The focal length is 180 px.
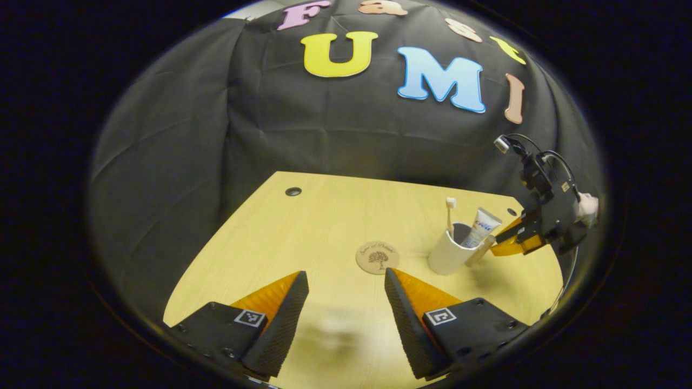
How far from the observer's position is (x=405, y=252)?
0.39 metres

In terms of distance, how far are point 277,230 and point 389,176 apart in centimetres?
54.4

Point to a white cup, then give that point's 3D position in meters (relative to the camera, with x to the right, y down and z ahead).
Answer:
(444, 257), at (0.200, 0.141, 0.296)

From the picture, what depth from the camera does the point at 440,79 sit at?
44.8 centimetres

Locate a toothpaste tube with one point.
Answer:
[482,226]

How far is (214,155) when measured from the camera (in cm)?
73.1

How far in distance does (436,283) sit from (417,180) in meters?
0.56

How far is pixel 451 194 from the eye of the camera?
62.4cm

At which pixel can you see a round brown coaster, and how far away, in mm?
(377, 257), 375 mm

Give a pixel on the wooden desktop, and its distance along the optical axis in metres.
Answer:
(303, 232), 0.430 metres

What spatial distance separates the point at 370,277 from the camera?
326 millimetres

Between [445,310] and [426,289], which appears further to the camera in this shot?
[426,289]

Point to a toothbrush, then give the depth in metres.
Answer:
(450, 206), 0.263 metres

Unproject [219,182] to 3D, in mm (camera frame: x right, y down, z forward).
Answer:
(-769, -96, 833)

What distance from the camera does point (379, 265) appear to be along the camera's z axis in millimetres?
356

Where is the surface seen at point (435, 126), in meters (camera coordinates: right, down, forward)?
(0.356, -0.325, 0.581)

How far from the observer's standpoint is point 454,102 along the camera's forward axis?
49.7 cm

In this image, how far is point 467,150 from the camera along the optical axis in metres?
0.61

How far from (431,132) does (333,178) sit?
1.516ft

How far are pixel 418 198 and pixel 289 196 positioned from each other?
45.9cm

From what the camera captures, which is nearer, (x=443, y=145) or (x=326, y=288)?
(x=326, y=288)

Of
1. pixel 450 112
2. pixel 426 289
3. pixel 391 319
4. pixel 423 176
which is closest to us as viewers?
pixel 426 289
